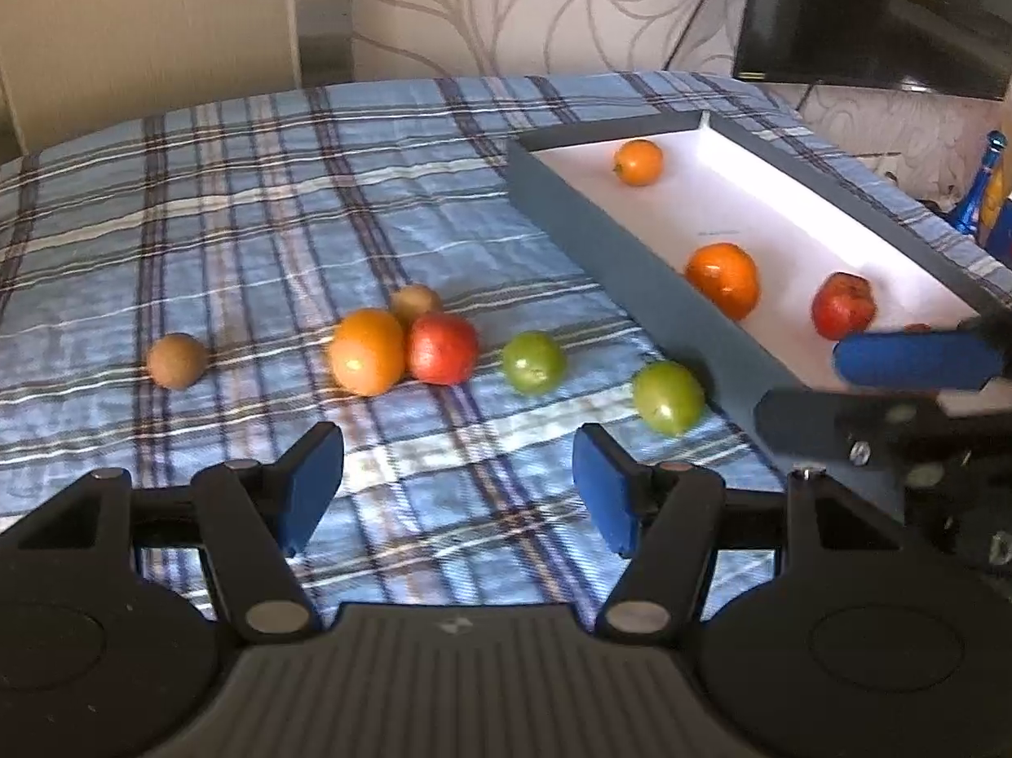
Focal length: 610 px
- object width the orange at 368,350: 1.2 in
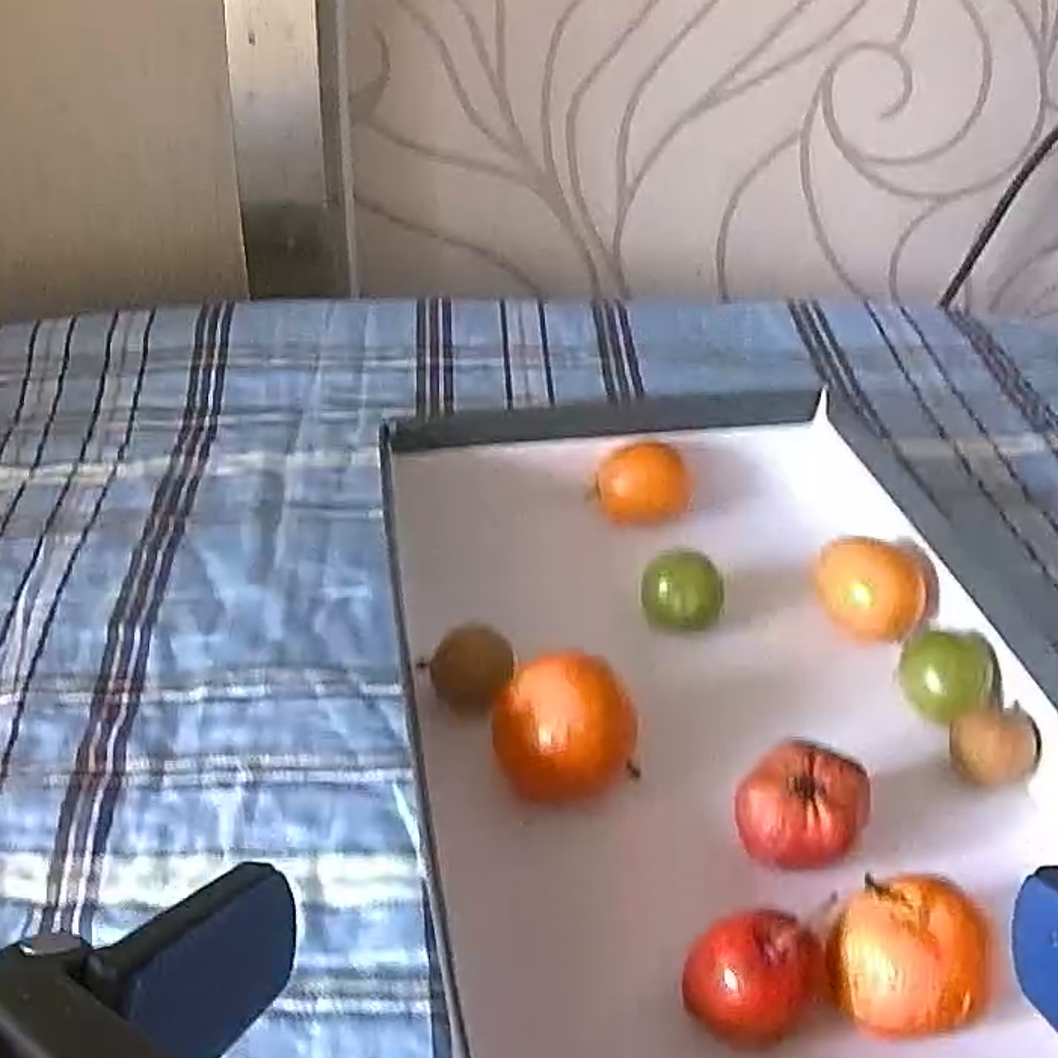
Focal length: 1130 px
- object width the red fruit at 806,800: 1.3 in
